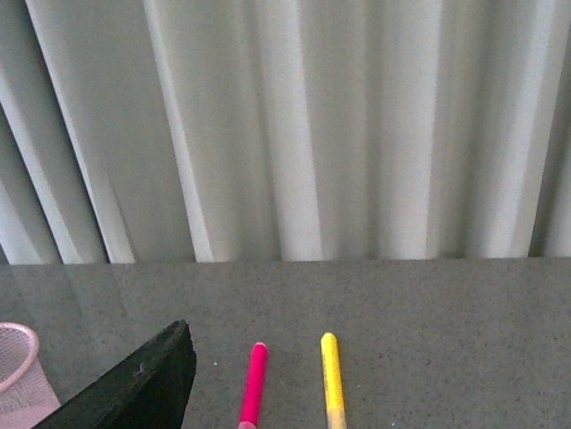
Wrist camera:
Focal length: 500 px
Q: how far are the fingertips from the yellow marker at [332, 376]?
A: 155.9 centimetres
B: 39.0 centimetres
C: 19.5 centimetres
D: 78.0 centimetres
B

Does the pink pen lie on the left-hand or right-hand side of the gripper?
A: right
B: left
B

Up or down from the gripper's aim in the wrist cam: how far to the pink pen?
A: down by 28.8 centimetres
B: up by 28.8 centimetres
A

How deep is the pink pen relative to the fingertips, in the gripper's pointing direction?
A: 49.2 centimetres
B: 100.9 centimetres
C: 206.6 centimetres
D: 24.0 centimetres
D

